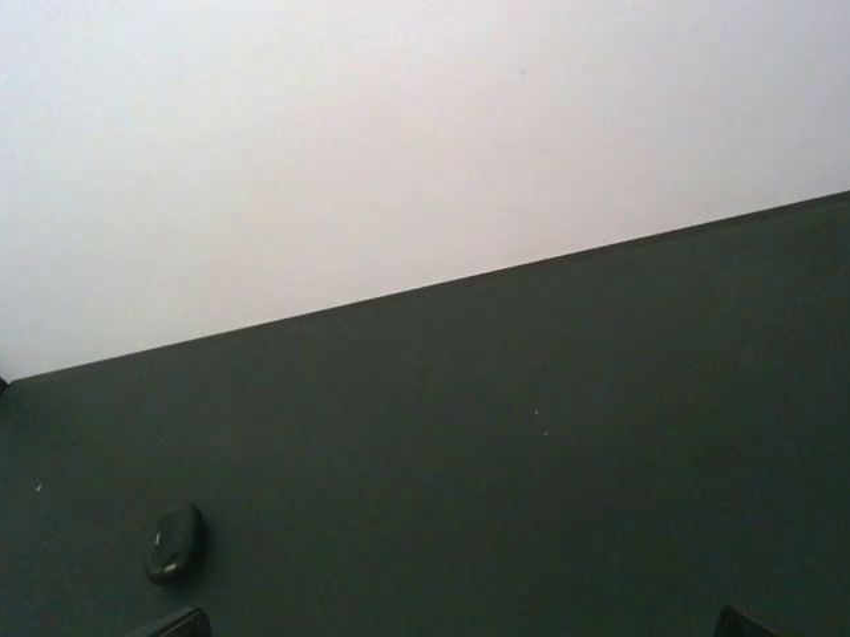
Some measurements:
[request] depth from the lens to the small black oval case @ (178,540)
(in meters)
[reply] About 0.439m from the camera.
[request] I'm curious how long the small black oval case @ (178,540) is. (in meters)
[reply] around 0.061m
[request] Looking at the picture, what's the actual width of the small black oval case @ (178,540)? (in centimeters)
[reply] It's about 4.0cm across.
